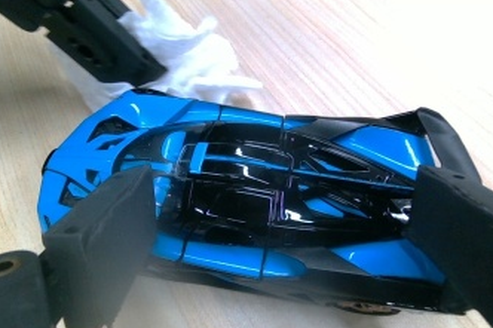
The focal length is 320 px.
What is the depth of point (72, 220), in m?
0.062
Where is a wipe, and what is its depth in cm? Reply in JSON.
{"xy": [192, 54], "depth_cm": 14.0}
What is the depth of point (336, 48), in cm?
18.4
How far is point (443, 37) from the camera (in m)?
0.192
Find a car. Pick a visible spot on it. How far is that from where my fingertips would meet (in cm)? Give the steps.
Where the fingertips would meet: pixel (279, 183), depth ≈ 11.2 cm
Car: pixel (259, 187), depth ≈ 9.9 cm
Ahead = object depth - fingertip depth = 9.9 - 11.2 = -1.3 cm
Right of the fingertips ≈ -0.7 cm
Down from the fingertips ≈ 0.1 cm
Distance = √(ahead² + right² + down²) = √((-1.3)² + (-0.7)² + 0.1²) = 1.5 cm
